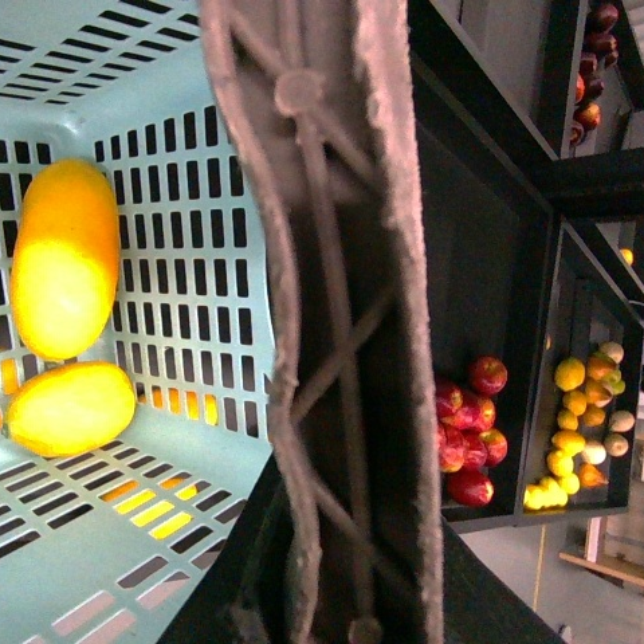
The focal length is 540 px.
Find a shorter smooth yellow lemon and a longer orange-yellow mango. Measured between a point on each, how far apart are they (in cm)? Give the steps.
Shorter smooth yellow lemon: at (73, 408), depth ≈ 30.1 cm
Longer orange-yellow mango: at (65, 256), depth ≈ 27.5 cm
Gap in the image plane ≈ 8.2 cm
Depth gap = 30.1 − 27.5 = 2.6 cm
Distance = √(gap in the image plane² + depth gap²) = √(8.2² + 2.6²) = 8.6 cm
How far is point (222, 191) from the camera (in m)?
0.271
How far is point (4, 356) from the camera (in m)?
0.301
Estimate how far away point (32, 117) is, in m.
0.294
